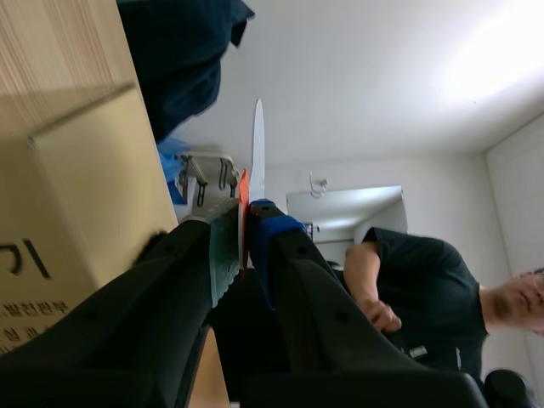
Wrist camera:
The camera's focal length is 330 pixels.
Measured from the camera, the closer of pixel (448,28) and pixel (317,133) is pixel (448,28).
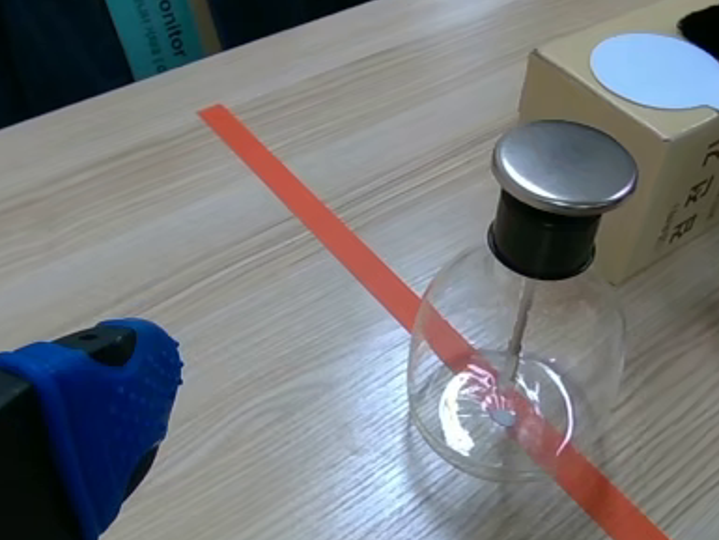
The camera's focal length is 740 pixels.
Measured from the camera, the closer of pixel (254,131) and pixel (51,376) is pixel (51,376).
